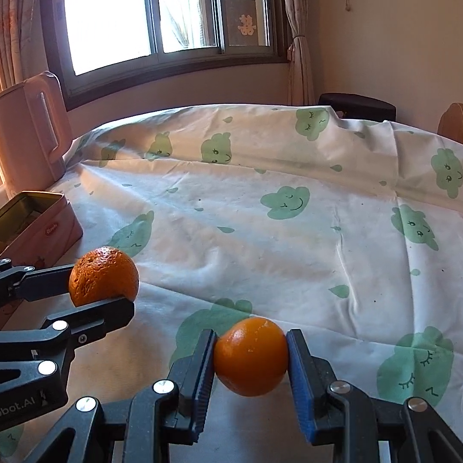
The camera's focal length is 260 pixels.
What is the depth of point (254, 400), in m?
0.120
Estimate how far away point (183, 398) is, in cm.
7.2
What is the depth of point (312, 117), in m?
0.282
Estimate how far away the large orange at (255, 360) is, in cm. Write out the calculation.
Actual size ≈ 3.1 cm
Endpoints: (229, 329), (276, 385)
Size in pixels = √((276 - 229)² + (385 - 329)²) = 73 px
Distance from the camera = focal length · actual size / size in pixels = 260 · 3.1 / 73 = 11.0 cm
